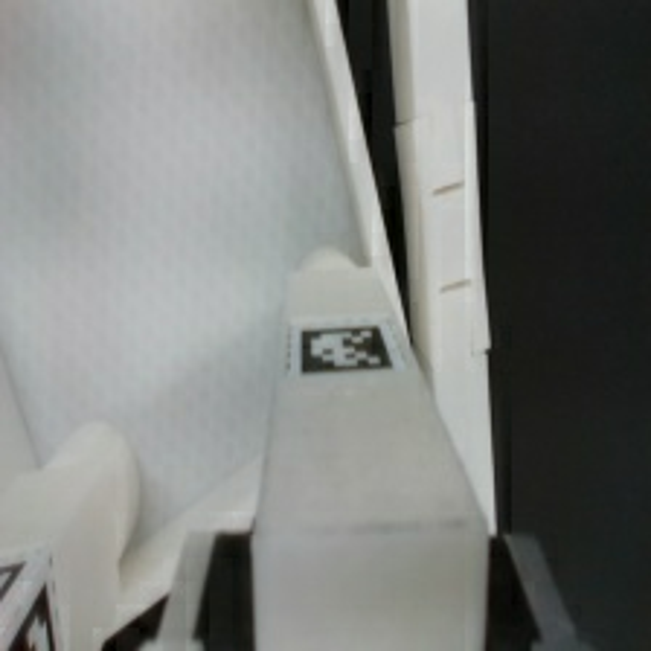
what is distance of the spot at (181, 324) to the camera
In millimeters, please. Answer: approximately 186 millimeters
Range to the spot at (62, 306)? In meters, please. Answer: approximately 0.181 meters
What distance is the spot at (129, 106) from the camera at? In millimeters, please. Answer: approximately 176 millimeters
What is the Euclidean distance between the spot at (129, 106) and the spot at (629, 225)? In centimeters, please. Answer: approximately 20.9 centimeters
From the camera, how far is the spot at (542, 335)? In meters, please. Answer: approximately 0.202 meters
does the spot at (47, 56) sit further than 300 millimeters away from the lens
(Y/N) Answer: N
